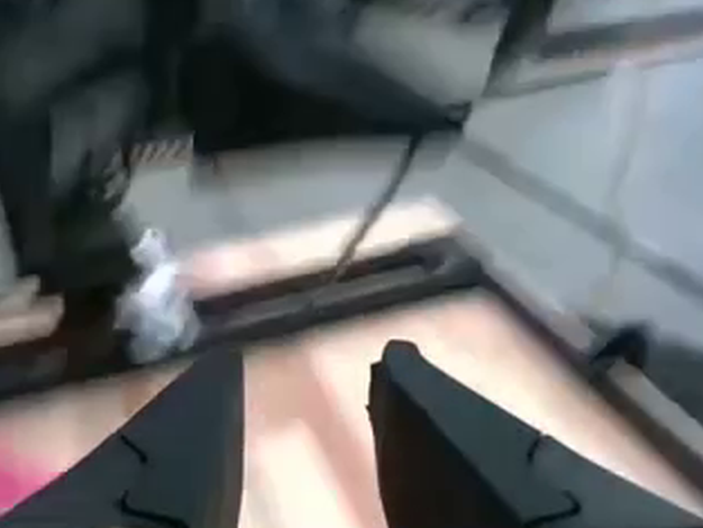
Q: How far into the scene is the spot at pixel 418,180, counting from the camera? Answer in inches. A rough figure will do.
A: 104 inches
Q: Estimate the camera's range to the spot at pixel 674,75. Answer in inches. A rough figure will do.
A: 136 inches
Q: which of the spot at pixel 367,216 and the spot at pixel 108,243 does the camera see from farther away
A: the spot at pixel 367,216
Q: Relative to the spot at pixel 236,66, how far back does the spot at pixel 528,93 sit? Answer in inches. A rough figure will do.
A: 121 inches
